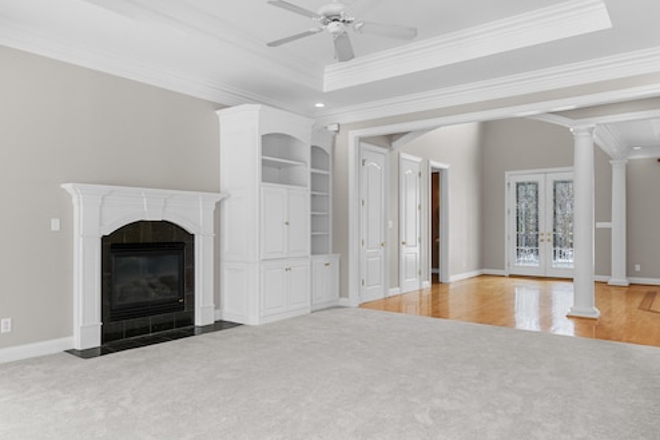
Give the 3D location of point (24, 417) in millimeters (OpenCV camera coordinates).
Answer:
(-1711, 1109, 2749)

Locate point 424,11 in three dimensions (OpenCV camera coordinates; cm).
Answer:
(82, -181, 437)

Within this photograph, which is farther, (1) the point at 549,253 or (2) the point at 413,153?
(1) the point at 549,253

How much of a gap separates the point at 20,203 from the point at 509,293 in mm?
6969

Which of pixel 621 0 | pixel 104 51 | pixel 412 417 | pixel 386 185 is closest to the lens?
pixel 412 417

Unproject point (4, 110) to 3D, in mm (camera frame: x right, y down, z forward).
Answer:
(-2603, -875, 3955)

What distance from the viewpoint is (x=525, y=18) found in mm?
4472

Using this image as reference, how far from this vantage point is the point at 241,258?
5.62 m

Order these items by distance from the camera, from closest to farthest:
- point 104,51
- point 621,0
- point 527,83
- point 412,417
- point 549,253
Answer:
1. point 412,417
2. point 621,0
3. point 104,51
4. point 527,83
5. point 549,253

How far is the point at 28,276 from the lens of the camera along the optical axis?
4.08m

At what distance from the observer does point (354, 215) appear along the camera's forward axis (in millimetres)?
6910

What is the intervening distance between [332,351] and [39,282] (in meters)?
2.55

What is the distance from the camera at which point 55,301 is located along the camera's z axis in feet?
14.0

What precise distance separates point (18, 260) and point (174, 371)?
5.33 feet

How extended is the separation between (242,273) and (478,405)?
10.7 feet

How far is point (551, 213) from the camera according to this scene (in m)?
10.5

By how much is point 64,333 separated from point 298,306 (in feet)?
8.46

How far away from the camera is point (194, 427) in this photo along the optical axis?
2645 millimetres

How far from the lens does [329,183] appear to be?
692cm

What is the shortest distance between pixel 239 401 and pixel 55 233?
241cm

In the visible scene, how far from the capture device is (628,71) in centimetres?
483

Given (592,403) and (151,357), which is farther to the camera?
(151,357)

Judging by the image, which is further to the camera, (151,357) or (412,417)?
(151,357)
